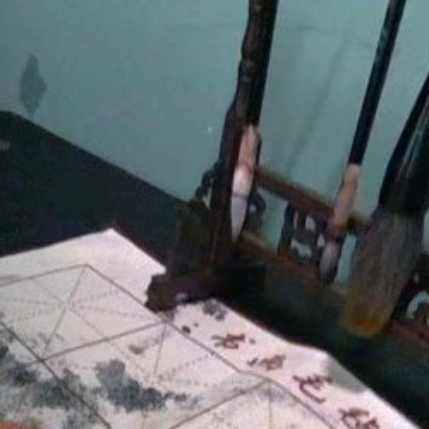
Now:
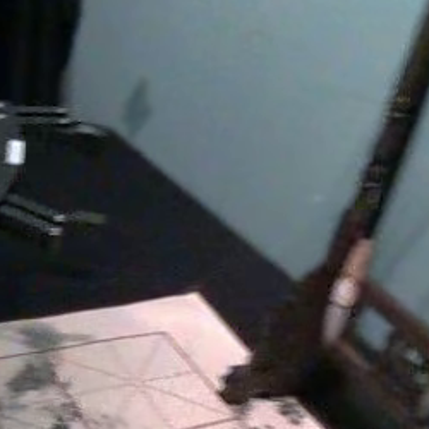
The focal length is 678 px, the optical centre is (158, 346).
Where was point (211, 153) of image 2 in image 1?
[107, 111]
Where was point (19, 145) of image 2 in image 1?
out of view
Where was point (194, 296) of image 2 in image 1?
[110, 231]
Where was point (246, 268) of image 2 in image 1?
[156, 206]
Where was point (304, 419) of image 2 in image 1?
[227, 314]
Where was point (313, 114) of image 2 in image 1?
[193, 50]
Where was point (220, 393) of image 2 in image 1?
[146, 304]
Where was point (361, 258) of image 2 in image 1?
[249, 145]
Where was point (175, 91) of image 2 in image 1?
[64, 60]
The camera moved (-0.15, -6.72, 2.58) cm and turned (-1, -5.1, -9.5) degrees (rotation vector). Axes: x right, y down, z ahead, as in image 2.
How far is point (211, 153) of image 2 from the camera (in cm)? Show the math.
Same point in image 1: (107, 111)
Lens distortion: small
Corrected for the turn = (107, 111) rotated by (1, 5.1, 9.5) degrees = (208, 98)
Shift in y = 98 - 153 = -55 px
Pixels from centre = 98 - 346 = -248 px
Depth = (focal length × move down - pixels from centre × move ahead) / shift = (678 × (-6.72) - (-248) × 2.58) / (-55) = (-4556.16 - (-639.84)) / (-55) = -3916.32 / (-55) = 71.2 cm
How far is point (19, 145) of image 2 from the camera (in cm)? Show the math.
Same point in image 1: out of view, so can't triangulate
Estimated depth ≈ 39.1 cm
